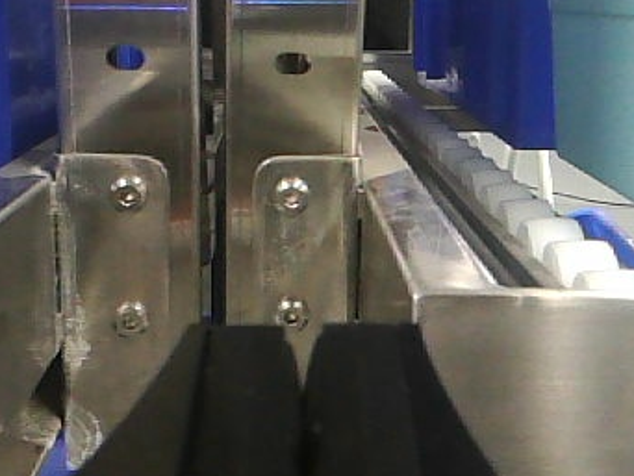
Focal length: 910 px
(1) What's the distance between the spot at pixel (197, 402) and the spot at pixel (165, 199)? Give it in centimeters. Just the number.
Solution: 22.7
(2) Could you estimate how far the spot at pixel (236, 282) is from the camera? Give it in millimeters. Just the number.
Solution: 326
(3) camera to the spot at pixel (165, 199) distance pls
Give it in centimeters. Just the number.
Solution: 31.9
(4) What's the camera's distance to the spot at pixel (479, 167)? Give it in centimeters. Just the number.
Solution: 49.2
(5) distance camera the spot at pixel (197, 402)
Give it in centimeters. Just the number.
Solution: 9.7
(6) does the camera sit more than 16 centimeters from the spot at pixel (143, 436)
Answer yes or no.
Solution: no
